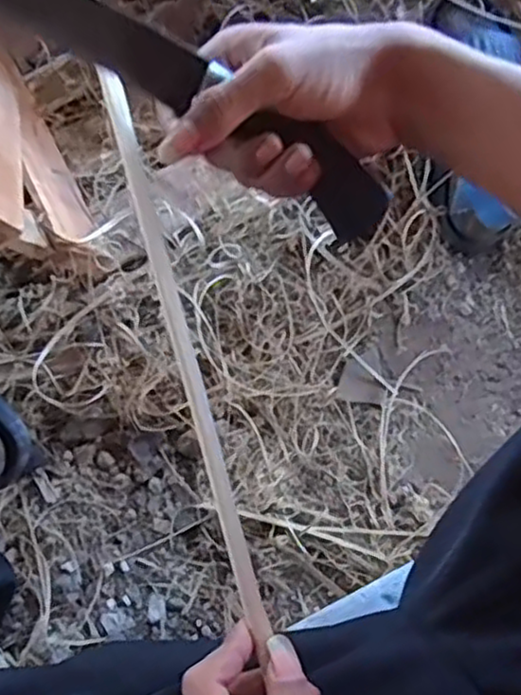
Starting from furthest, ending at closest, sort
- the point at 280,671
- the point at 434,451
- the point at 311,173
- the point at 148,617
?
the point at 434,451, the point at 148,617, the point at 311,173, the point at 280,671

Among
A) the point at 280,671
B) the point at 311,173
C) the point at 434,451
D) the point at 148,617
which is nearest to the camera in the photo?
the point at 280,671

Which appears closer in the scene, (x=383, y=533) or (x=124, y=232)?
(x=383, y=533)

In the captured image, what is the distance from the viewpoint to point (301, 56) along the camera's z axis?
0.348 meters

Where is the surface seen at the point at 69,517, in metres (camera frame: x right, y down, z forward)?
(-0.185, 0.167, 0.682)

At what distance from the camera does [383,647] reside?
14.03 inches

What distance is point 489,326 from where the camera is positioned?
788 millimetres

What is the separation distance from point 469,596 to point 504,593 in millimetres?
19

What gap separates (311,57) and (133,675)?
0.313 metres

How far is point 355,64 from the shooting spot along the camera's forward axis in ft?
1.183

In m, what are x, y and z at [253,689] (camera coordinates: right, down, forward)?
(-0.003, 0.158, 0.312)

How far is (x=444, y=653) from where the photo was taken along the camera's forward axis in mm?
346

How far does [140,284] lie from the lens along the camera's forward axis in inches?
29.51

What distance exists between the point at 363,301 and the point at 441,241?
0.374 ft

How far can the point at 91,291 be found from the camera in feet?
2.464

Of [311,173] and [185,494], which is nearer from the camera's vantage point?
[311,173]

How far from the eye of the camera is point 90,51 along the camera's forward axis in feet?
1.190

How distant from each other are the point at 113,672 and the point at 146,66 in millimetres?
301

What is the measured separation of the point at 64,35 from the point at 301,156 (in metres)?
0.123

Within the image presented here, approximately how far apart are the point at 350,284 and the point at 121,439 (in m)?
0.296

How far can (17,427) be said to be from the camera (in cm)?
68.7

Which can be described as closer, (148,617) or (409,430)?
(148,617)

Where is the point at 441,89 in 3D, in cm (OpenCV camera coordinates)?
(8.6, -12.0, 36.1)
